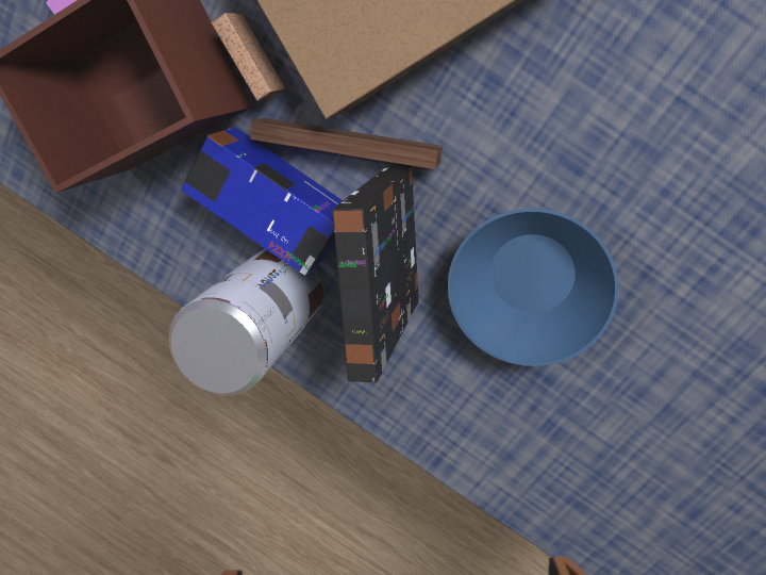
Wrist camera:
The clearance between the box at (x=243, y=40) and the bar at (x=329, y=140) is 1.5 centimetres.
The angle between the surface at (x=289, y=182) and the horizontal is 90 degrees.
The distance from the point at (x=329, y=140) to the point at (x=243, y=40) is 8.5 centimetres.
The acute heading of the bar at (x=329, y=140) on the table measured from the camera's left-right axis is 7 degrees.
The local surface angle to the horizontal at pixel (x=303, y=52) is 0 degrees.
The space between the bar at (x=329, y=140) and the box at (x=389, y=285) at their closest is 0.4 centimetres.
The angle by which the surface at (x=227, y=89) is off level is 90 degrees.
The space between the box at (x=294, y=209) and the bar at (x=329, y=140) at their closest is 0.6 centimetres.
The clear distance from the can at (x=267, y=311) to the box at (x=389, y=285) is 5.6 centimetres.
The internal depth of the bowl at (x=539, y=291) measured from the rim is 3.3 centimetres.
